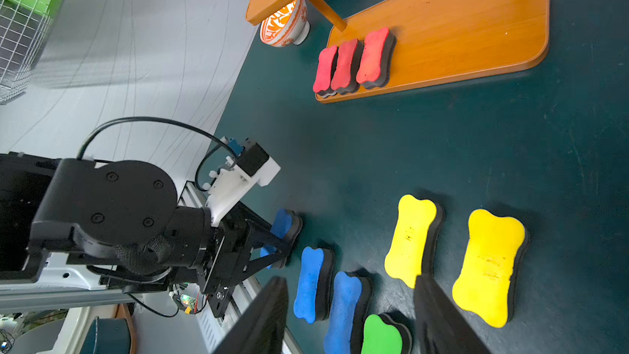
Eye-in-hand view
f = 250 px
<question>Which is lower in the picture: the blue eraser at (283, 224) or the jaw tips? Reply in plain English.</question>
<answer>The jaw tips are lower in the picture.</answer>
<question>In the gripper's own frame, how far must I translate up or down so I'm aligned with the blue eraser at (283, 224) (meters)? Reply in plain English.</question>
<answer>For the arm to point straight at the blue eraser at (283, 224), its up/down shift in the gripper's own frame is 0.146 metres down.</answer>
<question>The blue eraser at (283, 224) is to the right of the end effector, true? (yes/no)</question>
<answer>no</answer>
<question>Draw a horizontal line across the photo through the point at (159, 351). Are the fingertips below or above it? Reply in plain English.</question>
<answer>In the photo, the fingertips are above the point at (159, 351).</answer>
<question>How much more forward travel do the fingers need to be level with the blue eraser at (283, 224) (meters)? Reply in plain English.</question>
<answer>Projected onto the approach axis, the distance from the fingertips to the blue eraser at (283, 224) comes to 0.201 metres.</answer>
